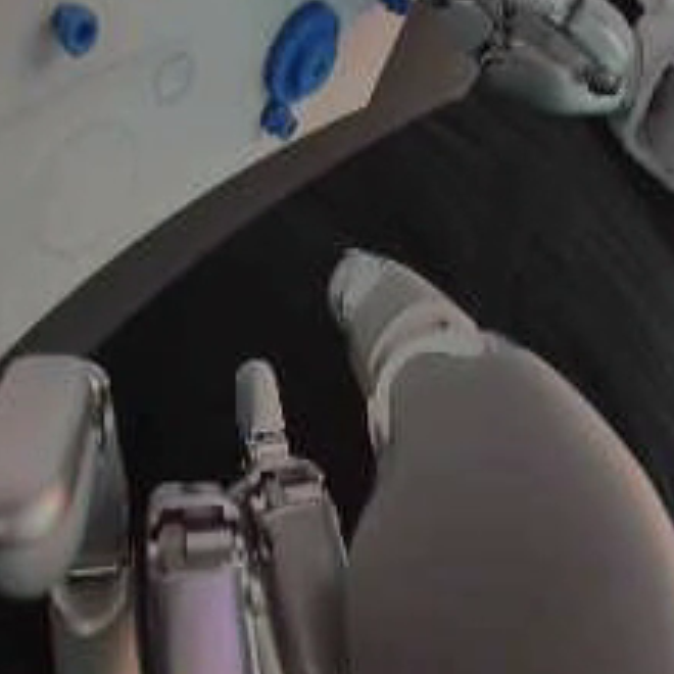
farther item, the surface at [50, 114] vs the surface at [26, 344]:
the surface at [26, 344]
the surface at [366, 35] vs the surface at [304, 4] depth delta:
87 millimetres
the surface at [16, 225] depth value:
162 millimetres
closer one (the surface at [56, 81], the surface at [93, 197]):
the surface at [56, 81]
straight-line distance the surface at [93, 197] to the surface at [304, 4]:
156 millimetres
